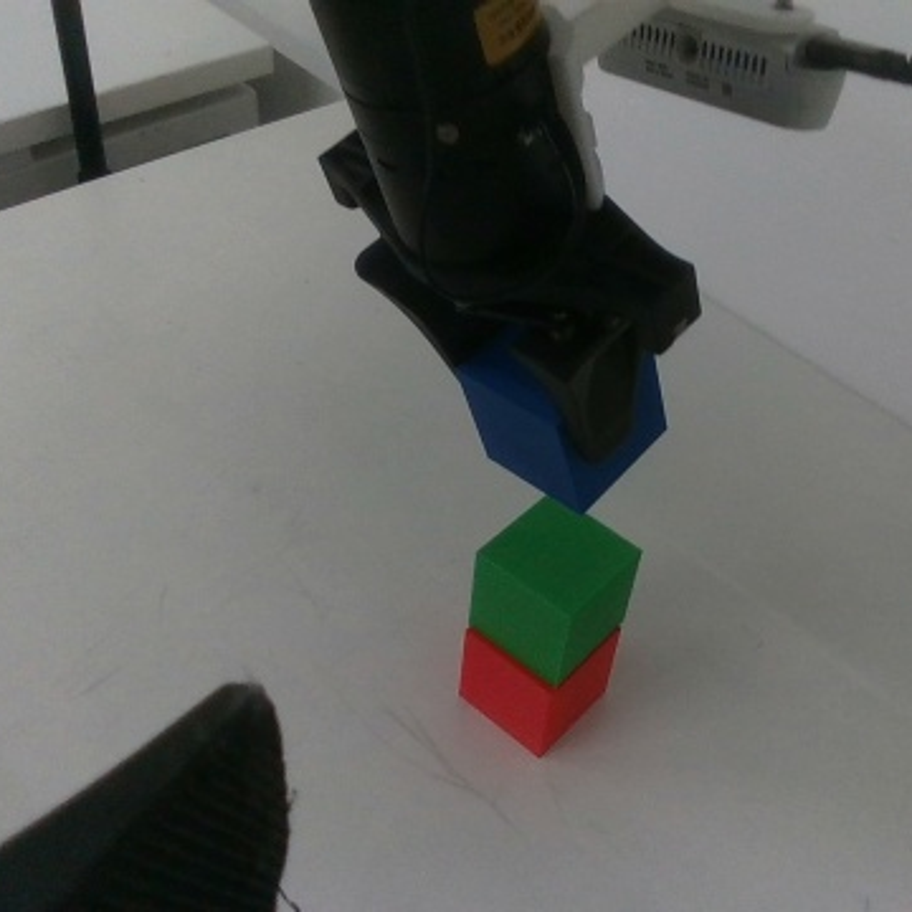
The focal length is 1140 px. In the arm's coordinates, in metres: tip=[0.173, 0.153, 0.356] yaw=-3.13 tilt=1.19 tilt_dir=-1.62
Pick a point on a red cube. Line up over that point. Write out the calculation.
Red cube: pixel (533, 708)
Spot straight below the gripper: below the image
Offset right in the image ~ 0.023 m
Offset up in the image ~ 0.238 m
Image right, in the arm's axes = (cos(yaw), sin(yaw)) = (cos(-3.13), sin(-3.13)) = (-1.000, -0.012)
Image up, in the arm's axes = (-sin(yaw), cos(yaw)) = (0.012, -1.000)
Move = offset right * image right + offset up * image up = 0.023 * (-1.000, -0.012) + 0.238 * (0.012, -1.000) = (-0.020, -0.238) m
Target = tip + move = (0.173, 0.153) + (-0.020, -0.238) = (0.153, -0.085) m
Length of the move = sqrt((-0.020)**2 + (-0.238)**2) = 0.239 m
Lined up already (within 0.02 m)? 0.239 >= 0.02, so no
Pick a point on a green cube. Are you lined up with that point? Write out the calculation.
Green cube: pixel (556, 568)
Spot straight below the gripper: below the image
Offset right in the image ~ 0.022 m
Offset up in the image ~ 0.249 m
Image right, in the arm's axes = (cos(yaw), sin(yaw)) = (cos(-3.13), sin(-3.13)) = (-1.000, -0.012)
Image up, in the arm's axes = (-sin(yaw), cos(yaw)) = (0.012, -1.000)
Move = offset right * image right + offset up * image up = 0.022 * (-1.000, -0.012) + 0.249 * (0.012, -1.000) = (-0.019, -0.249) m
Target = tip + move = (0.173, 0.153) + (-0.019, -0.249) = (0.154, -0.096) m
Length of the move = sqrt((-0.019)**2 + (-0.249)**2) = 0.250 m
Lined up (within 0.02 m)? 0.250 >= 0.02, so no
